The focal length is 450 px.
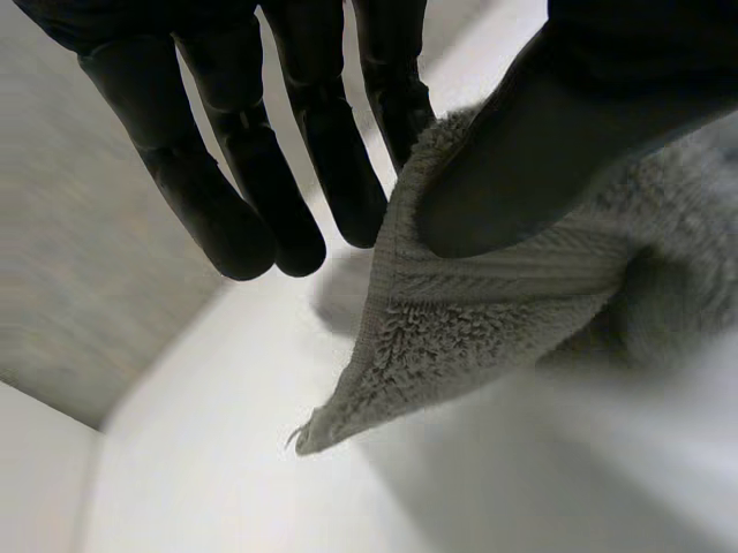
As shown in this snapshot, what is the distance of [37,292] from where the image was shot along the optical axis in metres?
0.57

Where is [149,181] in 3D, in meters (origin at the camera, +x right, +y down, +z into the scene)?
(-0.293, -0.131, 0.597)

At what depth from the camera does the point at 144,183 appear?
59.5 centimetres

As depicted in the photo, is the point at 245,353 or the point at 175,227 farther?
the point at 175,227

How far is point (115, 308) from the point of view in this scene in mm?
616

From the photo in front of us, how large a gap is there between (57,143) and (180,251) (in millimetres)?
192

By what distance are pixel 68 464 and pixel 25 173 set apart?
0.36 metres

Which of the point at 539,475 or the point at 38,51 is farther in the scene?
the point at 38,51

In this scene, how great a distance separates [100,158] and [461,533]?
591 millimetres

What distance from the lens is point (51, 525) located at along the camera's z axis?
45.5 cm

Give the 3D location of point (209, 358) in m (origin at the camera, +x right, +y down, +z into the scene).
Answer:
(-0.201, 0.098, 0.564)

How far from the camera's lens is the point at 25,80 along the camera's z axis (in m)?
0.52

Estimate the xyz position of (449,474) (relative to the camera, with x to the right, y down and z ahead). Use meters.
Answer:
(0.042, 0.103, 0.238)

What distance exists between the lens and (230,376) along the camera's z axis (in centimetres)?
49.8

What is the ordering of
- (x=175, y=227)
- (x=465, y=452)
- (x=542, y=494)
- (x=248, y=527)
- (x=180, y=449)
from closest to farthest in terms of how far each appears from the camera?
1. (x=542, y=494)
2. (x=465, y=452)
3. (x=248, y=527)
4. (x=180, y=449)
5. (x=175, y=227)

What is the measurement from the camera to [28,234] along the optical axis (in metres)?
0.56

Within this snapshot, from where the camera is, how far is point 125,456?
21.17 inches

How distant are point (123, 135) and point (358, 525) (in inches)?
21.52

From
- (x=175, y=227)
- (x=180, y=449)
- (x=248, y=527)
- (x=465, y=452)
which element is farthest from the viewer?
(x=175, y=227)

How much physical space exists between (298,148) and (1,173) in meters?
0.36

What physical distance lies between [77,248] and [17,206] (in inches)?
3.07

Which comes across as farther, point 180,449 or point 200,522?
point 180,449

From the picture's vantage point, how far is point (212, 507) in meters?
0.36
